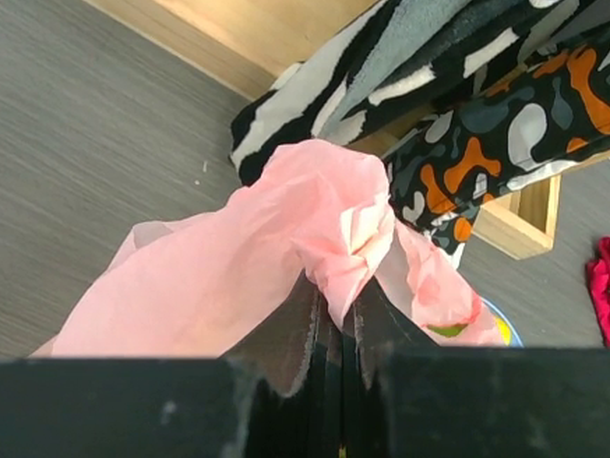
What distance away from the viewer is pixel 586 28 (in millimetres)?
577

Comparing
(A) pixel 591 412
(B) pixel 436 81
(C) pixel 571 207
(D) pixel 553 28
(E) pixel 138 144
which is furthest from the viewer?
(C) pixel 571 207

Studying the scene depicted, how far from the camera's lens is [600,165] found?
79.0cm

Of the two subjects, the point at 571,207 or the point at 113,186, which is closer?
the point at 113,186

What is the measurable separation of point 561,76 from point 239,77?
28.5cm

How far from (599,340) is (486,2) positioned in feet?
1.901

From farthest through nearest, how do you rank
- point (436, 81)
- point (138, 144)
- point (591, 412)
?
point (138, 144) > point (436, 81) > point (591, 412)

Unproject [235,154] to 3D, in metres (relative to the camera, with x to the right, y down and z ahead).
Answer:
(-0.058, -0.063, 0.465)

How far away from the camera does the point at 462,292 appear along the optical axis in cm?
38.0

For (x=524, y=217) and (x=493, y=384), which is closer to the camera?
(x=493, y=384)

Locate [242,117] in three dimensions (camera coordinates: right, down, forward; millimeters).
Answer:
(-53, -94, 467)

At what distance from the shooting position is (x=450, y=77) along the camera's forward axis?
1.101 ft

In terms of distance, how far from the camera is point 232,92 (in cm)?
51.2

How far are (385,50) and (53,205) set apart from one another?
27.8cm

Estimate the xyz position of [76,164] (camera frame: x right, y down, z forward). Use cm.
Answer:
(-17.5, -5.0, 43.4)

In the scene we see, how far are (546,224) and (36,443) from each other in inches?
25.42

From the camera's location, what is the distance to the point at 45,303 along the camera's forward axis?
402mm

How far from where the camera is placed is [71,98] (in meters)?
0.444

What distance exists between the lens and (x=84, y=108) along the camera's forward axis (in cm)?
44.7

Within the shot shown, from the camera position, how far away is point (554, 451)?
0.099ft

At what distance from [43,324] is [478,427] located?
41.7cm

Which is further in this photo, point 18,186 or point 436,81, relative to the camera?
point 18,186

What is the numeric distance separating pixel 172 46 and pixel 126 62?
4.2 centimetres
